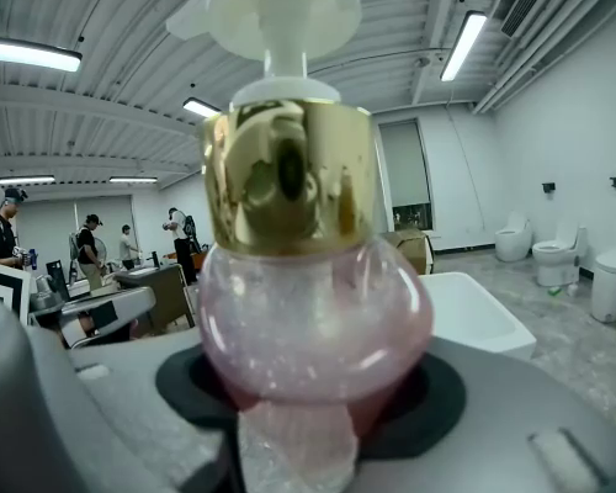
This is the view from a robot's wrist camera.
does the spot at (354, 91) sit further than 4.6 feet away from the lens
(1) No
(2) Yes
(2) Yes
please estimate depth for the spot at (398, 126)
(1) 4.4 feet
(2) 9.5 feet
(2) 9.5 feet
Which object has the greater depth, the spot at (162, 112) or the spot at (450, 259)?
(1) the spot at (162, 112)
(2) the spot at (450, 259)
(2) the spot at (450, 259)
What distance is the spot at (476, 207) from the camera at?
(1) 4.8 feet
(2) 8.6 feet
(2) 8.6 feet
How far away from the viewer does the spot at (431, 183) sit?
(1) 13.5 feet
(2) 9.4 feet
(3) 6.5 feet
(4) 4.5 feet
(2) 9.4 feet
